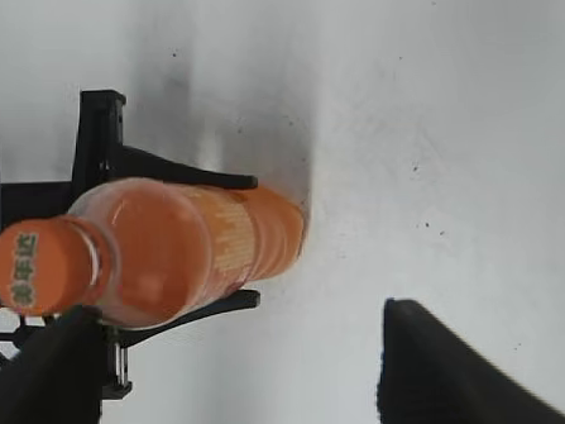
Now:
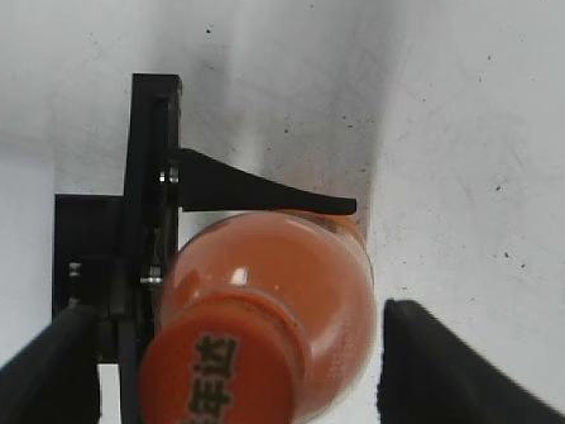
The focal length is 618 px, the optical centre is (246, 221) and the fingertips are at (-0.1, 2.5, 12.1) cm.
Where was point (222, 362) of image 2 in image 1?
[29, 248]
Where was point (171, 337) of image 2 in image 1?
[5, 237]
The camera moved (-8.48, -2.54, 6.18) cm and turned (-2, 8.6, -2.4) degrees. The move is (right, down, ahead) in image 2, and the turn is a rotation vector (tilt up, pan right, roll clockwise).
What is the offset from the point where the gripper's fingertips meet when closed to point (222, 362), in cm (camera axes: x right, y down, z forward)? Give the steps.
Same point in image 1: (29, 248)
Lens distortion: small
Without the rotation = (29, 248) rotated by (2, -8.6, 2.4) degrees = (-82, 216)
Shift in x = -82 - 222 = -304 px
Pixels from centre = -82 - 246 = -328 px
Depth = (focal length * move right - pixels from centre * move ahead) / shift = (618 * (-8.48) - (-328) * 6.18) / (-304) = (-5240.64 - (-2027.04)) / (-304) = -3213.6 / (-304) = 10.6 cm
Right of the camera = (x - centre x) * depth / focal length = (222 - 246) * 10.6 / 618 = -0.4 cm
Down from the camera = (y - centre y) * depth / focal length = (362 - 221) * 10.6 / 618 = 2.4 cm
Offset = (right, down, depth) - fingertips = (-0.4, 2.4, 10.6) - (-0.1, 2.5, 12.1) = (-0.3, -0.1, -1.5) cm
Would the fingertips close on that exact spot? yes
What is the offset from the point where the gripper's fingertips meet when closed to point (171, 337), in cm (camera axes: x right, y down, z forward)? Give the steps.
Same point in image 1: (5, 237)
Lens distortion: small
Without the rotation = (5, 237) rotated by (2, -8.6, 2.4) degrees = (-109, 203)
Shift in x = -109 - 171 = -280 px
Pixels from centre = -109 - 246 = -355 px
Depth = (focal length * move right - pixels from centre * move ahead) / shift = (618 * (-8.48) - (-355) * 6.18) / (-280) = (-5240.64 - (-2193.9)) / (-280) = -3046.74 / (-280) = 10.9 cm
Right of the camera = (x - centre x) * depth / focal length = (171 - 246) * 10.9 / 618 = -1.3 cm
Down from the camera = (y - centre y) * depth / focal length = (337 - 221) * 10.9 / 618 = 2.0 cm
Offset = (right, down, depth) - fingertips = (-1.3, 2.0, 10.9) - (-0.1, 2.5, 12.1) = (-1.2, -0.5, -1.2) cm
Would the fingertips close on that exact spot? yes
